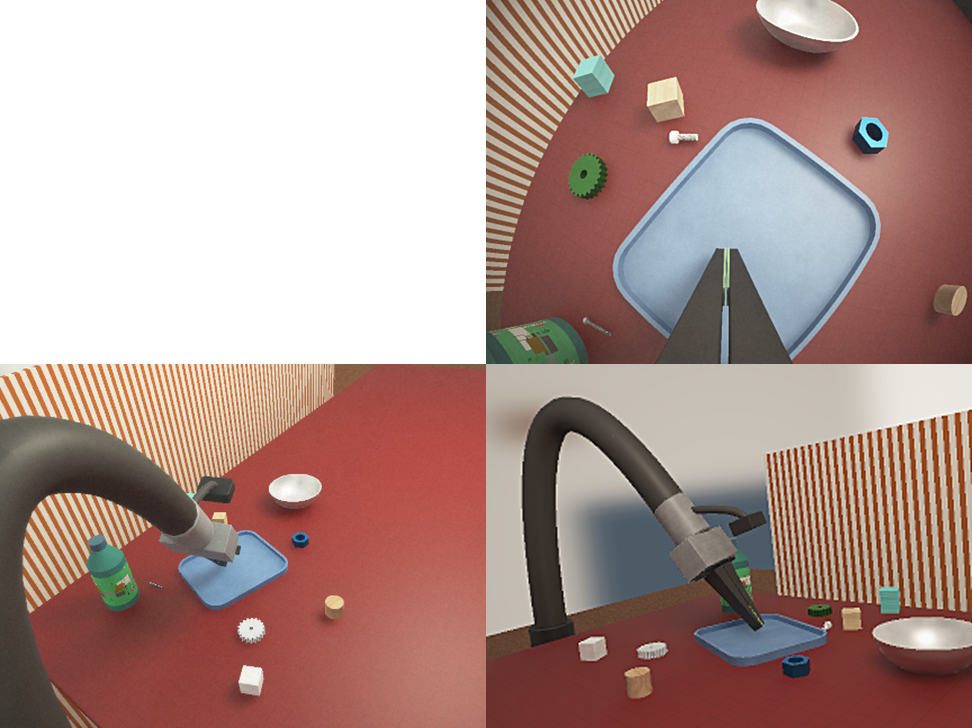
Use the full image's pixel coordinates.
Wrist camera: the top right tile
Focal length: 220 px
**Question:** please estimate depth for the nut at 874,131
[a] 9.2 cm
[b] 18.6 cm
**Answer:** b

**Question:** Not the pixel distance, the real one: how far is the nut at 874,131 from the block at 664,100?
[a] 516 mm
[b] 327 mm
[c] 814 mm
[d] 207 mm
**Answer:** d

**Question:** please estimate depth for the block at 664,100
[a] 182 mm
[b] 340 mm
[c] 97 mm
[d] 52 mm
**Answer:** a

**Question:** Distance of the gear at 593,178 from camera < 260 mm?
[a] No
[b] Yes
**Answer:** b

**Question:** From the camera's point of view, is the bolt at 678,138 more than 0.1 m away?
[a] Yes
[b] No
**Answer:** a

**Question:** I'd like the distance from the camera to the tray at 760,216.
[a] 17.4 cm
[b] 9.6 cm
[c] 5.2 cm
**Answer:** a

